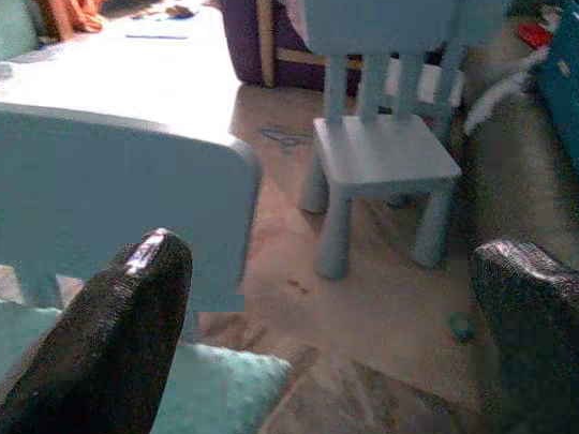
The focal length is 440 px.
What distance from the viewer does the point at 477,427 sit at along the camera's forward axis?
858 mm

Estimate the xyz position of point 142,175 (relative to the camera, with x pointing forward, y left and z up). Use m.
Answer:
(0.405, 0.135, 0.038)

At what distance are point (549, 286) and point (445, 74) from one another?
1228 millimetres

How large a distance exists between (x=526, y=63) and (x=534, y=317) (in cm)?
107.2

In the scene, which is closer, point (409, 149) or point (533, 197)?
point (533, 197)

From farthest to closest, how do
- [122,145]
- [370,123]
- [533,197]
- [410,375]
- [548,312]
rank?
[370,123] > [410,375] > [533,197] > [122,145] > [548,312]

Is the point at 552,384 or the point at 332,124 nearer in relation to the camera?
the point at 552,384

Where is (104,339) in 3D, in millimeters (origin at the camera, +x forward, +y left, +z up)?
(63, 27, -18)

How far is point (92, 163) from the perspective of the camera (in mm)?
410

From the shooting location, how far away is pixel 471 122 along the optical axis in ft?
3.458

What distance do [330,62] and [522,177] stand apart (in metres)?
0.518

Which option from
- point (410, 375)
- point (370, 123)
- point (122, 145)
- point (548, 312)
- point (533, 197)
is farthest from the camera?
point (370, 123)

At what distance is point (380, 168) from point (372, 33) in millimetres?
320

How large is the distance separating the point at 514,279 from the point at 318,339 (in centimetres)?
95.6

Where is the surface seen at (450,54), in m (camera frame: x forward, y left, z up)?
(1.129, -0.420, 0.422)

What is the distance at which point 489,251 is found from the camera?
97 millimetres

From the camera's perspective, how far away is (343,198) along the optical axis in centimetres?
97.9

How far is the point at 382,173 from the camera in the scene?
0.977 metres

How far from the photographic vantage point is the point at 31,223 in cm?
46.6

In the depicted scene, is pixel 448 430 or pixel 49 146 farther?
pixel 448 430

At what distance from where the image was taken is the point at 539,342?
3.04 inches

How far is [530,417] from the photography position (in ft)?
0.275

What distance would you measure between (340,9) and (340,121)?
273 mm
